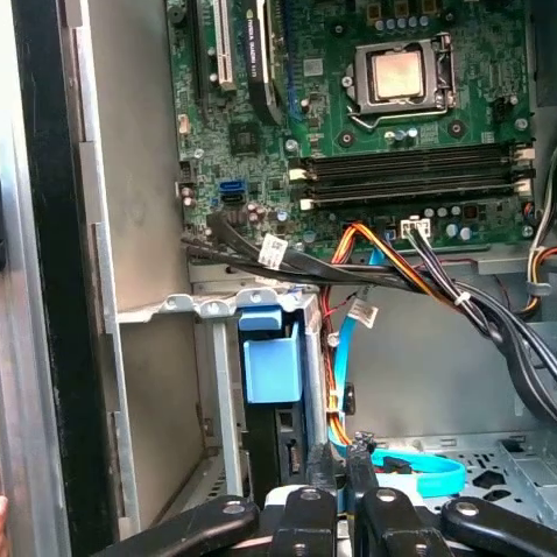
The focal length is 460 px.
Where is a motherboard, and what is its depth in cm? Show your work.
Pixel: (330, 113)
Edge pixels: (176, 127), (530, 127)
Size in pixels = 530 − 176 = 354 px
Actual size ≈ 24.4 cm
Distance from the camera = focal length × actual size ÷ size in pixels = 460 × 24.4 ÷ 354 = 31.7 cm
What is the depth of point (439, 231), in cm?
31.9
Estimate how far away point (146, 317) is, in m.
0.194
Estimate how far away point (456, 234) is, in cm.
31.7
